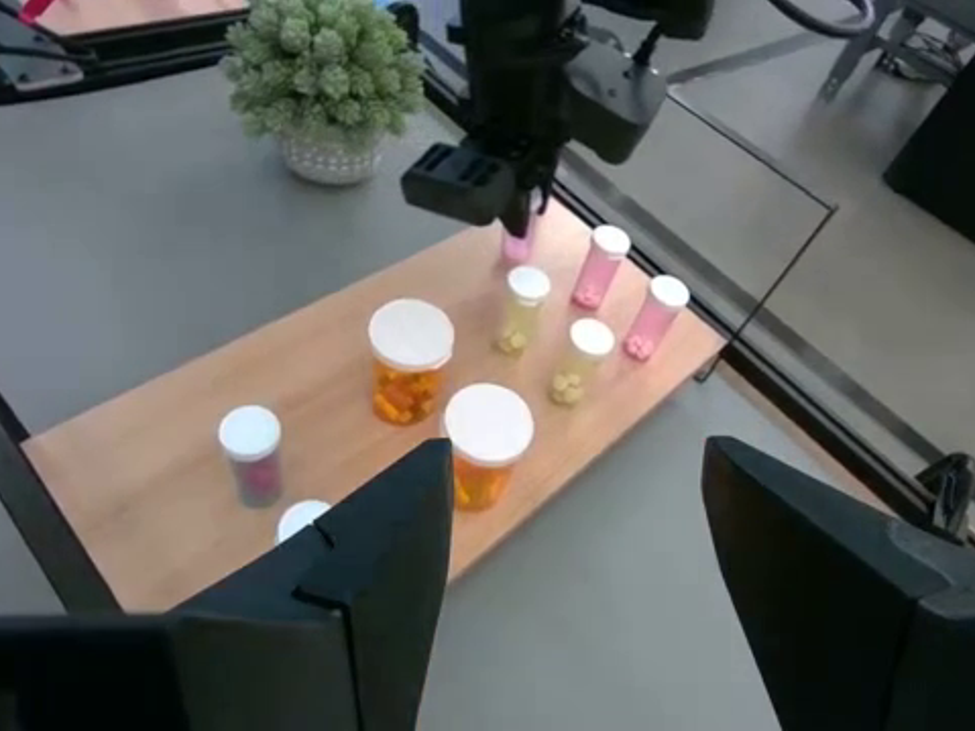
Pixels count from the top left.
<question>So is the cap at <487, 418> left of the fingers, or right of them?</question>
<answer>left</answer>
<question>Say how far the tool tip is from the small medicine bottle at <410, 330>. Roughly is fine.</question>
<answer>0.26 m</answer>
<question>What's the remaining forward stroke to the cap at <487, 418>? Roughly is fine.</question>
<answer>0.21 m</answer>
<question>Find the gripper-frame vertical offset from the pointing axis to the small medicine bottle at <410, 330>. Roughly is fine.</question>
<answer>0.05 m down</answer>
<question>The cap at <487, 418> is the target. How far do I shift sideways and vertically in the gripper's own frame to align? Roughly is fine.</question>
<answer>0.03 m left, then 0.09 m down</answer>
